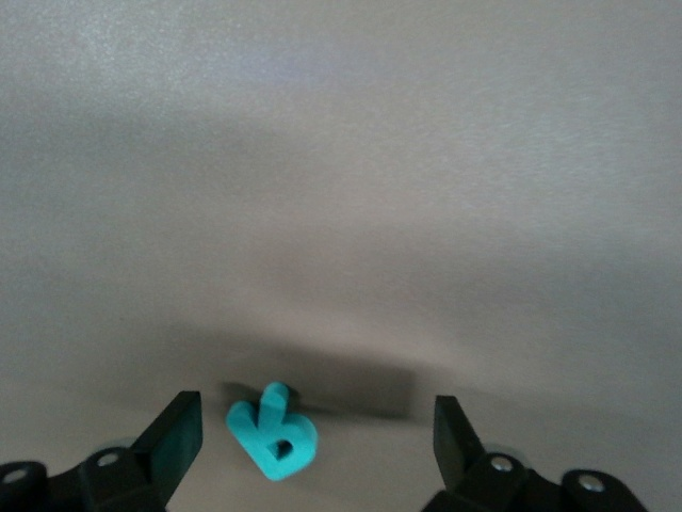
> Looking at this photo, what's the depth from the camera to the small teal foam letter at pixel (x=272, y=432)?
6.0 inches
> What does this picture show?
A black two-fingered gripper is positioned over a plain pale surface with a small teal letter-shaped piece on it.
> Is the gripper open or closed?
Open
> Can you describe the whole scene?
A small teal piece shaped like a letter lies on a plain, greyish-beige surface near the bottom of the view. The two black fingers of a gripper reach in from the lower left and lower right, with the piece between them. The rest of the surface is bare, with soft shadows and a faint sheen.
